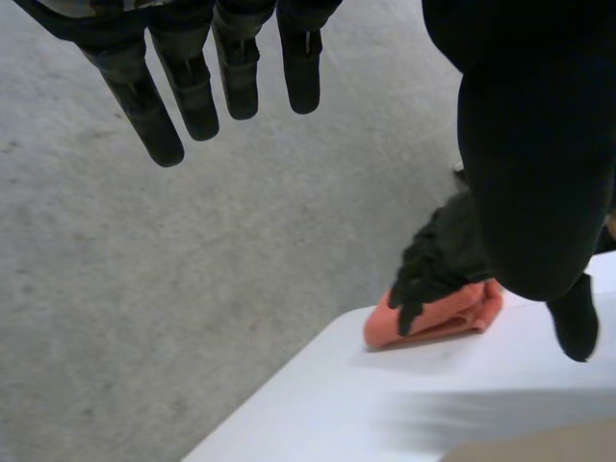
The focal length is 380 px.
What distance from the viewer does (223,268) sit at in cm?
77.1

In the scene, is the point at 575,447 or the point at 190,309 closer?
the point at 575,447

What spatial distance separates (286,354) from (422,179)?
91.2 cm

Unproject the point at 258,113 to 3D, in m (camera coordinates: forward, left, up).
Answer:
(0.966, 0.129, 0.310)

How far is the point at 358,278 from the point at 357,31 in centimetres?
98.5

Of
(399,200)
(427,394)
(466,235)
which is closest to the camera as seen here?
(466,235)

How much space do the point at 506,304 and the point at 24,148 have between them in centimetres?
78.4

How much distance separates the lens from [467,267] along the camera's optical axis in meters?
0.262

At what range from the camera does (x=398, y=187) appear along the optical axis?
130.5 centimetres

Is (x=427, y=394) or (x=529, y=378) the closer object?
(x=529, y=378)

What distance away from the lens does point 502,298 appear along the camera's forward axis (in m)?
0.569

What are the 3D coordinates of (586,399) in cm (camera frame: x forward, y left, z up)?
(32.4, -24.0, -14.4)

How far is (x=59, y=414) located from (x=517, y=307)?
2.181ft

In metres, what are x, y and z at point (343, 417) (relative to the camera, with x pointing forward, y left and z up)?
(0.487, -0.044, -0.237)

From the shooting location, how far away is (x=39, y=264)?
0.568 metres

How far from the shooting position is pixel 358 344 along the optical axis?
0.697 m

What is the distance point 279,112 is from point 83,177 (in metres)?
0.538

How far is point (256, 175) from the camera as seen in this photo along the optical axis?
899 millimetres

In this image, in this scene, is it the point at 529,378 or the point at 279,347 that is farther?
the point at 279,347

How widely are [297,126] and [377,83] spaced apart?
0.547 metres

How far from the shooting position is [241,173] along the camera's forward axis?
0.872 metres

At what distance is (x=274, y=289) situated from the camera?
2.754 ft

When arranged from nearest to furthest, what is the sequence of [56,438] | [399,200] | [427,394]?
1. [427,394]
2. [56,438]
3. [399,200]
